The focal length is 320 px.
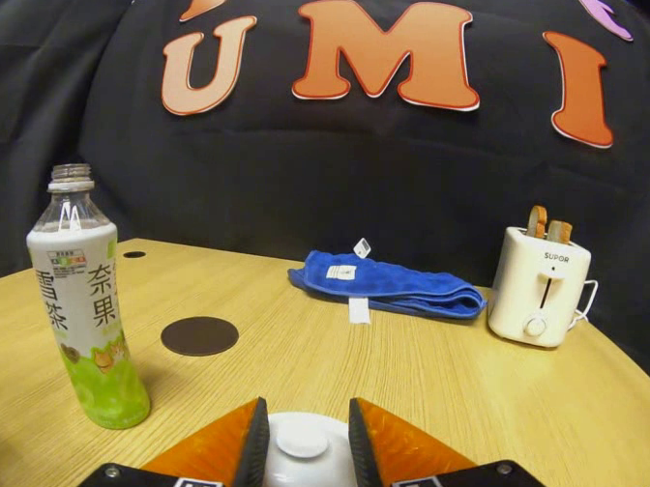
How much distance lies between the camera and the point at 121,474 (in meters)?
0.050

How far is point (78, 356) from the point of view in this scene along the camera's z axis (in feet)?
0.433

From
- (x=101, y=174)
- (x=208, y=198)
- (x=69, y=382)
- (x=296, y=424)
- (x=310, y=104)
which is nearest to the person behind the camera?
(x=296, y=424)

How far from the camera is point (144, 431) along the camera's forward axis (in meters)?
0.163

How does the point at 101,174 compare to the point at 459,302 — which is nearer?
the point at 459,302

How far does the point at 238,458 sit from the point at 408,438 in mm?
66

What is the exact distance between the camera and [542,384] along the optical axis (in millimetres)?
246

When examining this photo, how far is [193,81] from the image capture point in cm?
62.9

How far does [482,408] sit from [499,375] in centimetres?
7.1

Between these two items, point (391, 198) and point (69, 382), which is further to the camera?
point (391, 198)

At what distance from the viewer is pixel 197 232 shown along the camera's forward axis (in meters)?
0.716

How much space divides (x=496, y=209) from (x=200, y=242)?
2.178ft

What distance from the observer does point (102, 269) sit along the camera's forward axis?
141mm

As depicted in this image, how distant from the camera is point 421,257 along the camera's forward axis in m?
0.587

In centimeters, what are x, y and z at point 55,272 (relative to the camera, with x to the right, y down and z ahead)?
(-14.2, 1.4, 11.7)

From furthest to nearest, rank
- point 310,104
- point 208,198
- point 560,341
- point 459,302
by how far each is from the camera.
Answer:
point 208,198 → point 310,104 → point 459,302 → point 560,341

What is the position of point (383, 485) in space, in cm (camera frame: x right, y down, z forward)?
(2.0, 8.1, 6.4)

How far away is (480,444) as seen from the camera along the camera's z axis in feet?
0.571

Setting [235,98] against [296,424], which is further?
[235,98]

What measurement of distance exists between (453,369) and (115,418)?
0.327 meters

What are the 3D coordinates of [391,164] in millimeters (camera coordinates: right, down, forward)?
(126, -169, 558)

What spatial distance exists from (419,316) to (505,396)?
21.5 centimetres

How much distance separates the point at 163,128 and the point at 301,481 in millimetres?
847
